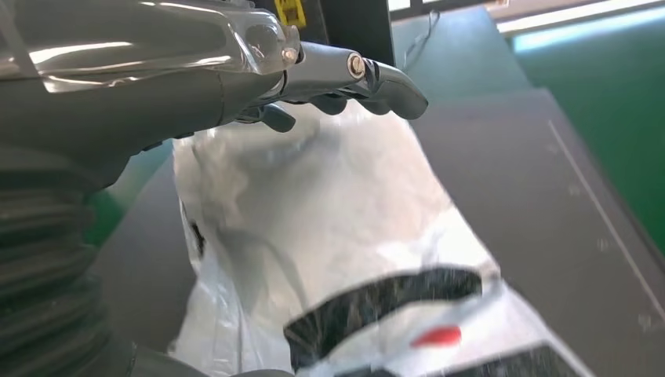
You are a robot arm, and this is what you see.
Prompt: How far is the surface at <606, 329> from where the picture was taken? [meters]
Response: 0.182m

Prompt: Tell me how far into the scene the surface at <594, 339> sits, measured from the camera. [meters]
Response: 0.180m

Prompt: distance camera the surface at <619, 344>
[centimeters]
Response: 17.6cm

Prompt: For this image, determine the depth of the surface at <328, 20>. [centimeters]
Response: 23.3cm

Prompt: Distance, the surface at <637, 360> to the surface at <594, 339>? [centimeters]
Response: 1.8cm

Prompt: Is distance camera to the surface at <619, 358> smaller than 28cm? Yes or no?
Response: Yes

